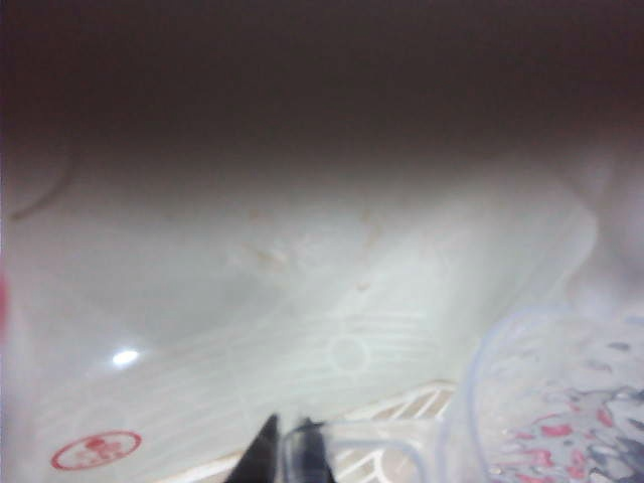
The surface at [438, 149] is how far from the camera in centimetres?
11.1 centimeters
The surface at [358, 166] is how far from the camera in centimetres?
10.5 centimeters
